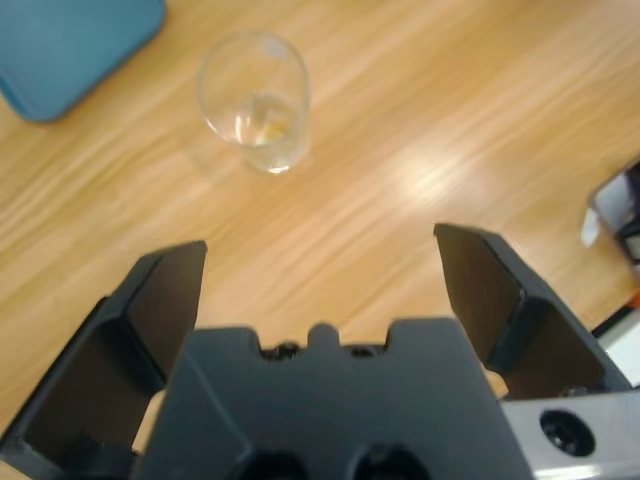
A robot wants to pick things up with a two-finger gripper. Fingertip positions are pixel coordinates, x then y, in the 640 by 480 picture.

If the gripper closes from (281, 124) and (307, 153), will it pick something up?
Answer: Yes

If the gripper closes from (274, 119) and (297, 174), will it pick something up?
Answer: Yes

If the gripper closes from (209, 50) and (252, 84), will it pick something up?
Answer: Yes

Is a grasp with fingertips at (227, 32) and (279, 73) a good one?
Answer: Yes

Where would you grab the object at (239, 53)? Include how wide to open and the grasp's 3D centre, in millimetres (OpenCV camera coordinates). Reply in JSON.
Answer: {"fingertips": [[211, 44], [264, 80]], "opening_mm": 49, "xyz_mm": [-69, -154, 231]}

